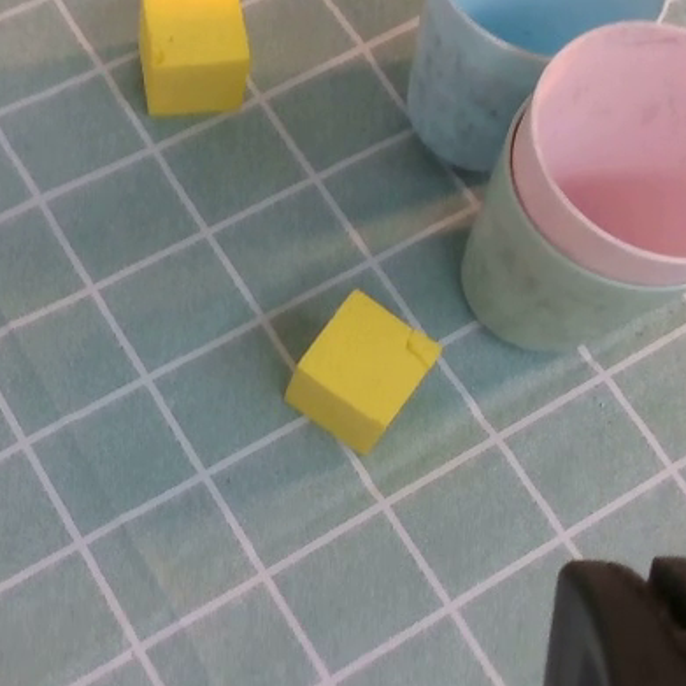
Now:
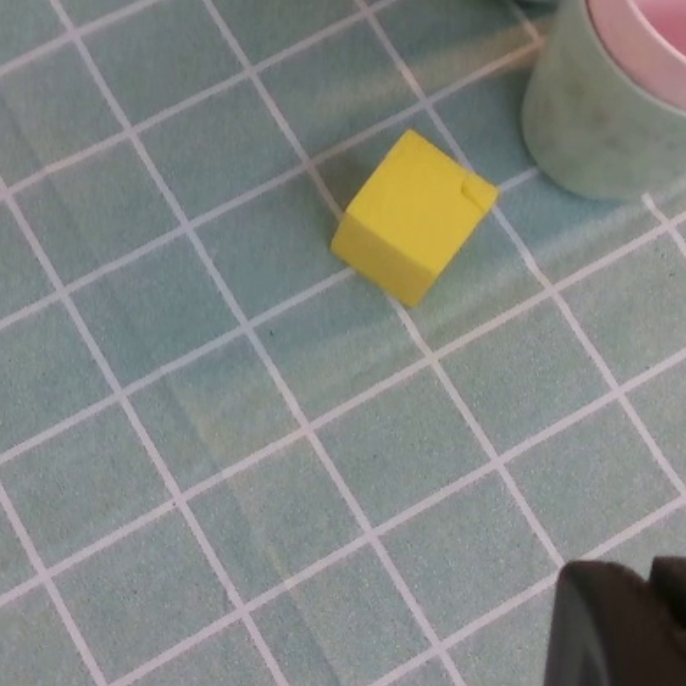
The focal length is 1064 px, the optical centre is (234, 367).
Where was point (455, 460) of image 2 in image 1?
[409, 605]
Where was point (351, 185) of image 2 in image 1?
[303, 339]
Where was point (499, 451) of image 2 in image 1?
[451, 596]
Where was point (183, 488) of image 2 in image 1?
[142, 637]
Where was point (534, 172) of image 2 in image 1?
[475, 326]
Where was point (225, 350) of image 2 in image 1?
[183, 498]
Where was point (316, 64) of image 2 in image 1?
[269, 225]
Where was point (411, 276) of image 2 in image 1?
[361, 426]
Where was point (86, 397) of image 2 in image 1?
[46, 546]
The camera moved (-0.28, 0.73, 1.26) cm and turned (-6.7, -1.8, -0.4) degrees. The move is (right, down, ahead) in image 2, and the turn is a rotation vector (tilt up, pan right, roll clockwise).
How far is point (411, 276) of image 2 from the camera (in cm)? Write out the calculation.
Match in image 1: (361, 426)
Lens distortion: small
Corrected for the turn = (361, 426) rotated by (6.7, 1.8, 0.4) degrees = (395, 302)
Disparity in y = 302 - 276 = 26 px
Pixels from centre = 302 - 367 = -65 px
Depth = (focal length · move down - pixels from centre · move ahead) / disparity = (1064 · 0.73 - (-65) · 1.26) / 26 = (776.72 - (-81.9)) / 26 = 858.62 / 26 = 33.0 cm
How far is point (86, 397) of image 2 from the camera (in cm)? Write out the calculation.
Match in image 1: (46, 546)
Lens distortion: small
Corrected for the turn = (46, 546) rotated by (6.7, 1.8, 0.4) degrees = (82, 418)
Disparity in y = 418 - 397 = 21 px
Pixels from centre = 418 - 367 = 51 px
Depth = (focal length · move down - pixels from centre · move ahead) / disparity = (1064 · 0.73 - 51 · 1.26) / 21 = (776.72 - 64.26) / 21 = 712.46 / 21 = 33.9 cm
